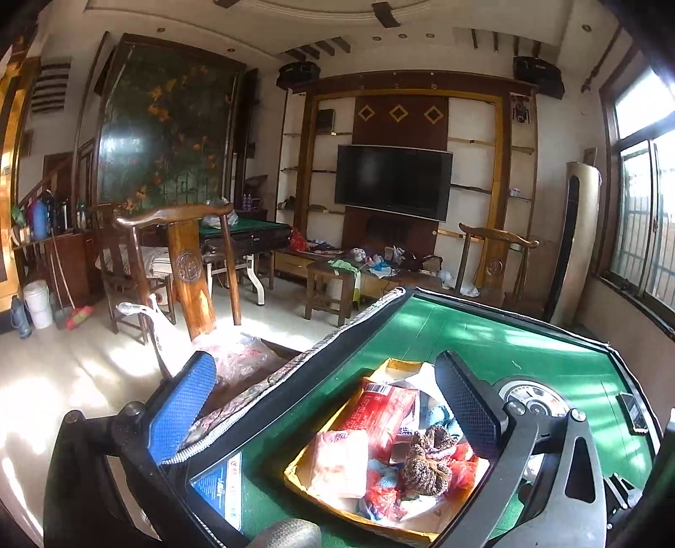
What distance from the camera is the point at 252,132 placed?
3.144 metres

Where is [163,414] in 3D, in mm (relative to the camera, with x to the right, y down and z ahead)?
(-52, 44, 64)

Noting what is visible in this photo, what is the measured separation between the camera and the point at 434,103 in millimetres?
2000

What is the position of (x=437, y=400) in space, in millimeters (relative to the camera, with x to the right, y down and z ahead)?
(148, 162, 291)

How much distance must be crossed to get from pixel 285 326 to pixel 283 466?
67.51 inches

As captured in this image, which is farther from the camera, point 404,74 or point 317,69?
point 317,69

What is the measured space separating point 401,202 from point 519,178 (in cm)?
119.5

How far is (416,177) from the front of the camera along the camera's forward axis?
7.258 feet

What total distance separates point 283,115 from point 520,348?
3.405 meters

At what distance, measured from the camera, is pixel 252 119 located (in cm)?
309.5

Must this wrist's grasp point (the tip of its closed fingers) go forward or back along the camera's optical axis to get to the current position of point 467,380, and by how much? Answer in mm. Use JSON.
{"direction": "back", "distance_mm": 51}

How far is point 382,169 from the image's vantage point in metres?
2.373

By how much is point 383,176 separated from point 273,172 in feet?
4.887

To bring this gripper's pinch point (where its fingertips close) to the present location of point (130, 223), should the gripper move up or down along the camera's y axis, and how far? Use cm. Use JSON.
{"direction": "up", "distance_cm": 16.6}

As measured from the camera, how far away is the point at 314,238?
122.18 inches

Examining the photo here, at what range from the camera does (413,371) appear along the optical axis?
1.298 ft

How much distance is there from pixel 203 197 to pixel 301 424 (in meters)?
3.127

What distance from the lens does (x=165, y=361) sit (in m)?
0.565

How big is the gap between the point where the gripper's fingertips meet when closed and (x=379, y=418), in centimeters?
18.8

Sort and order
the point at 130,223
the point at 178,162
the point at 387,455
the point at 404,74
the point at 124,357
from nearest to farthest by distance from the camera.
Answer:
the point at 387,455 < the point at 130,223 < the point at 124,357 < the point at 404,74 < the point at 178,162

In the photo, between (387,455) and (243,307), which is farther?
(243,307)

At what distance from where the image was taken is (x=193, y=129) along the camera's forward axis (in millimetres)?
2384

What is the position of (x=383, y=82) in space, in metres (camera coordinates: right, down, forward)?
(0.620, -2.050, 2.126)

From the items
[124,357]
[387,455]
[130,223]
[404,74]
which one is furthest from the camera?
[404,74]

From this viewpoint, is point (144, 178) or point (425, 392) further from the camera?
point (144, 178)

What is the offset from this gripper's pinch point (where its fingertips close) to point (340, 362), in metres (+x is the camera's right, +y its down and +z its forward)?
(0.028, 0.112, 0.303)

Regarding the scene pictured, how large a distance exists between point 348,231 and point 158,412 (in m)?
2.841
